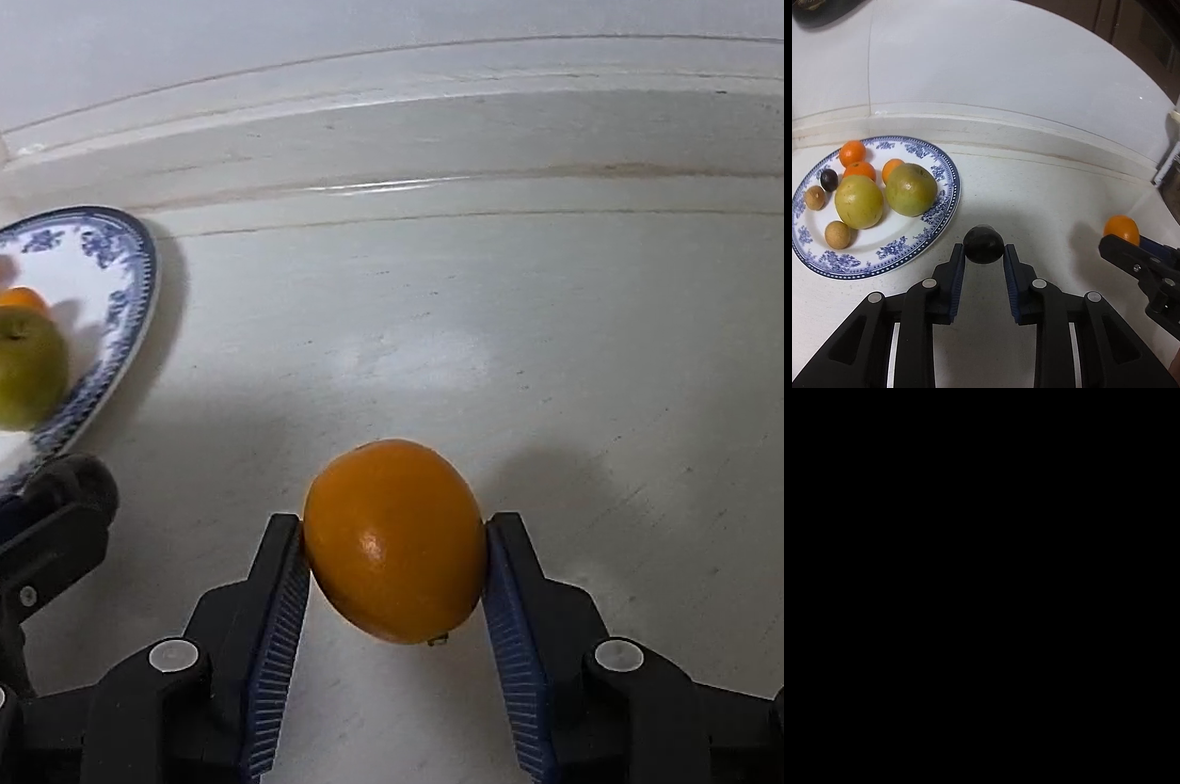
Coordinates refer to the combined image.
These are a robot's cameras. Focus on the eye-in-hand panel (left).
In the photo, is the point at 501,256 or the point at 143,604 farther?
the point at 501,256

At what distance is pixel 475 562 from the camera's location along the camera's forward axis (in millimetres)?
112

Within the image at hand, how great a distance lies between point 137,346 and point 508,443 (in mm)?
144

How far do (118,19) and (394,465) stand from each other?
0.279 metres

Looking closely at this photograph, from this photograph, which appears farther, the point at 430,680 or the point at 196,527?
the point at 196,527

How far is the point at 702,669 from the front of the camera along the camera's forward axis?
14.3cm

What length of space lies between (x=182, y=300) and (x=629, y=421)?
0.191 meters

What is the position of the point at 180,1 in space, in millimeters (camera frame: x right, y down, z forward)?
(-99, -180, 255)

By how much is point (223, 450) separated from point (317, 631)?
0.075 meters

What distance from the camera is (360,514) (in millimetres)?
110

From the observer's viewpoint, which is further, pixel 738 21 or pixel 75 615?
pixel 738 21

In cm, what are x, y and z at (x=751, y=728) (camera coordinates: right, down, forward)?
(4.6, 4.4, 6.7)

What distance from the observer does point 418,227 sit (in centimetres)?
27.9

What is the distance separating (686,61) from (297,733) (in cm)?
29.0

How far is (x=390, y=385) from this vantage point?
22.3cm

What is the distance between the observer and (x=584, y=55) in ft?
0.817

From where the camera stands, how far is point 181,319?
268mm

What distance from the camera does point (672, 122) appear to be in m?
0.252

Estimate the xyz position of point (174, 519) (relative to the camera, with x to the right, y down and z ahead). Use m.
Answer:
(-0.070, 0.042, 0.203)

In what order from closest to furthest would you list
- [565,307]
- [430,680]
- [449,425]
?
[430,680] < [449,425] < [565,307]

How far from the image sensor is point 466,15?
0.812 ft

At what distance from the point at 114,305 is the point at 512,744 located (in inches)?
9.18

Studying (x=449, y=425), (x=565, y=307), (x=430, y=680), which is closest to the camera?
(x=430, y=680)
